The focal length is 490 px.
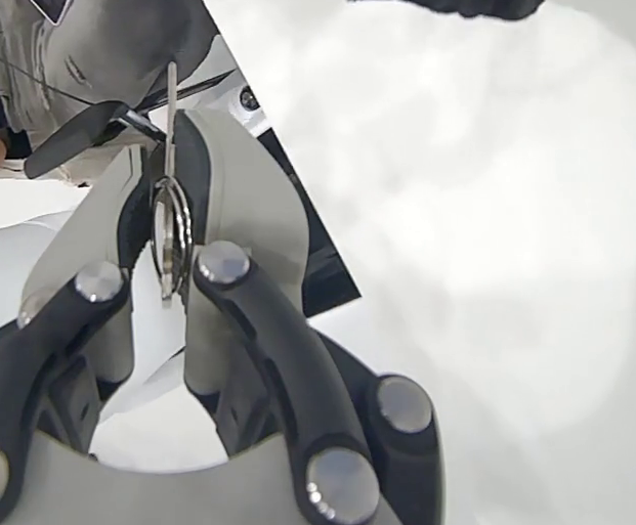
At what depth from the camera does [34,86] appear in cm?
73.4

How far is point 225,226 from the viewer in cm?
9.9

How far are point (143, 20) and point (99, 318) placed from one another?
2.269 ft

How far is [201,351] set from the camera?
95mm

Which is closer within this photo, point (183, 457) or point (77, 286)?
point (77, 286)

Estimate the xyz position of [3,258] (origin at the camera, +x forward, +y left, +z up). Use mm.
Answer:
(381, 269, -5)

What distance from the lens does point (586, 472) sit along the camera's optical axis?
16.92 inches

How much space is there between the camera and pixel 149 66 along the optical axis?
69.6 centimetres

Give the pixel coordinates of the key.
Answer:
(169,125)

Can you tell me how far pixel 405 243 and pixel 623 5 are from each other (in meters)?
0.223

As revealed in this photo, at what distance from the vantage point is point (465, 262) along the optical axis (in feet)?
1.396

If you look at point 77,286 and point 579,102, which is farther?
point 579,102

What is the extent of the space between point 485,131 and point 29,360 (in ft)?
1.217

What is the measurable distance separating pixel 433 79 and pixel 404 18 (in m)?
0.053

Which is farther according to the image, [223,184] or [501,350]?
[501,350]

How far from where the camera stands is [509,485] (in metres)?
0.467

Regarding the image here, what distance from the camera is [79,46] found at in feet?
2.180

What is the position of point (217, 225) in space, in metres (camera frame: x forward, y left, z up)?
(0.098, 0.020, 0.007)
